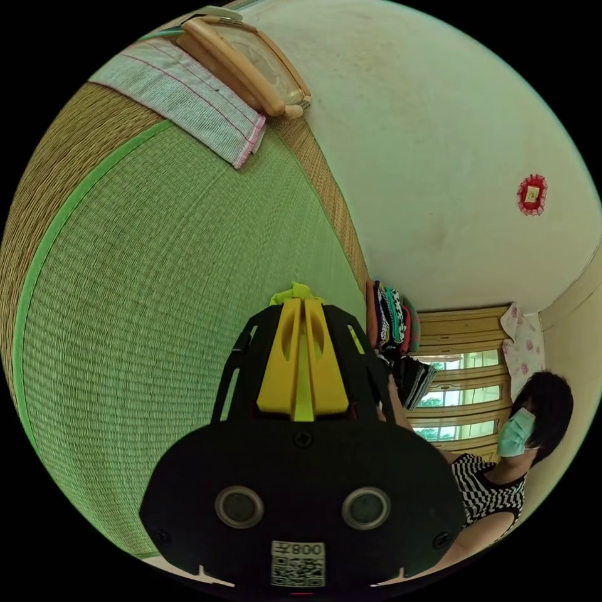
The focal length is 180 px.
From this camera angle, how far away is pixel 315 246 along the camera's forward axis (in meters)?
0.861

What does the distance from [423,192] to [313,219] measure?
3.721ft

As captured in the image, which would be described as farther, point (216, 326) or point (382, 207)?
point (382, 207)

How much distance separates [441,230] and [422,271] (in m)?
0.778

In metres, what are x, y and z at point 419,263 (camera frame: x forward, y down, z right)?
(1.937, -0.552, 1.500)

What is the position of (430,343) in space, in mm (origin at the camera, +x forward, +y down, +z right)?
(2774, 704, 2425)

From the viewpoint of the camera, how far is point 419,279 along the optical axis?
7.303 ft

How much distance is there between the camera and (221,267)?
39.1 centimetres

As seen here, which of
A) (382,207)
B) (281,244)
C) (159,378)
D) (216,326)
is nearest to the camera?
(159,378)

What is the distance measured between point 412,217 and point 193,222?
1817 mm

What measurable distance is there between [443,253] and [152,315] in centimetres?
249.2

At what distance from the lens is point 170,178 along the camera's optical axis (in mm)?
252

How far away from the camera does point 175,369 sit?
273 millimetres

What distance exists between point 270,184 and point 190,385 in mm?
679

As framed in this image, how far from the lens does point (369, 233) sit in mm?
1739

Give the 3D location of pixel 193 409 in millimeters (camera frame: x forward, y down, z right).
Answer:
(288, 215, -227)

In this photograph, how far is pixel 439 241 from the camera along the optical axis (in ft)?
4.975

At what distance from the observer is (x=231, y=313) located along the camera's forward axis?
0.413m

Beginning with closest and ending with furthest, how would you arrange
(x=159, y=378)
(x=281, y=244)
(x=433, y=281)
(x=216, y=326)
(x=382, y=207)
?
(x=159, y=378) < (x=216, y=326) < (x=281, y=244) < (x=382, y=207) < (x=433, y=281)

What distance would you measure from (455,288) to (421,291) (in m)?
0.600

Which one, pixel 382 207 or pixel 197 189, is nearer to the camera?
pixel 197 189

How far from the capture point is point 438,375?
8.240ft
